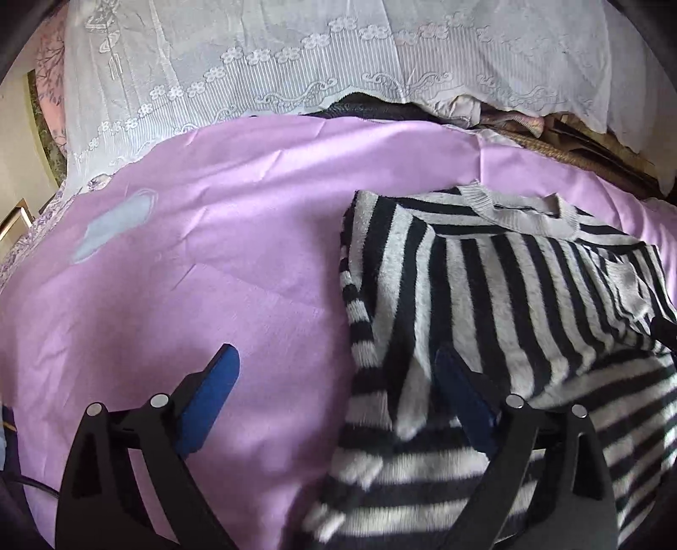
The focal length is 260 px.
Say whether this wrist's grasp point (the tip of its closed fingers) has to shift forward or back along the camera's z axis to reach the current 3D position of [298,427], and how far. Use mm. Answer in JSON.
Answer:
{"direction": "back", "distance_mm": 21}

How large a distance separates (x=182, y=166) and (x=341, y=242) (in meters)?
0.312

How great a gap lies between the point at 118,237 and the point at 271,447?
0.893 feet

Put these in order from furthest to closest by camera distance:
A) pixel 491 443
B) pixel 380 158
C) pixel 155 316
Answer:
pixel 380 158 → pixel 155 316 → pixel 491 443

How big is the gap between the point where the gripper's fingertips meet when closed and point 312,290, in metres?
0.047

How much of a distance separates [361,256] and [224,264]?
98mm

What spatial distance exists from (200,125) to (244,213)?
0.470 metres

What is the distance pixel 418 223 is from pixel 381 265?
0.171ft

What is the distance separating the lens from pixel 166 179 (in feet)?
0.989

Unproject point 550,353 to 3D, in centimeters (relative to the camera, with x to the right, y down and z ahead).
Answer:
(12.0, 4.3, 10.6)

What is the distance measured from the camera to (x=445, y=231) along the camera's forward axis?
0.664ft

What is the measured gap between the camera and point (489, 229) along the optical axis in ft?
0.657

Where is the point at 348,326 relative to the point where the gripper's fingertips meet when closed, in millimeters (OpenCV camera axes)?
(7, -7, 16)

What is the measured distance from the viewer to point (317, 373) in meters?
0.128

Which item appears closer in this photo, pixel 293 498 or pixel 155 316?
pixel 293 498

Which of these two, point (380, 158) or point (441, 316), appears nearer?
point (441, 316)

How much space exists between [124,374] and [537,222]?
36.1cm

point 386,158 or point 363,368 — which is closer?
point 363,368

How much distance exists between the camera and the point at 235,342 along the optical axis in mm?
137

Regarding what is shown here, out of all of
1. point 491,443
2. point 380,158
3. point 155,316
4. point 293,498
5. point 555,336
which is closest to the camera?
point 491,443

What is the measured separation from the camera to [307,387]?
12.3 cm

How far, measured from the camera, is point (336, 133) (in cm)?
32.3

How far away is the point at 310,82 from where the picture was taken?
41.2cm

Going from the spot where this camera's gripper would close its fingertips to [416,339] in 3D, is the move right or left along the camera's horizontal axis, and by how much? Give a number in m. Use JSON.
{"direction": "right", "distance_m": 0.041}

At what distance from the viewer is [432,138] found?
315mm

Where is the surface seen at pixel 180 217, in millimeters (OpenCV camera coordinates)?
(-150, -58, 215)

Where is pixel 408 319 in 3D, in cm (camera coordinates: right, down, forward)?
(3.8, 2.2, 13.4)
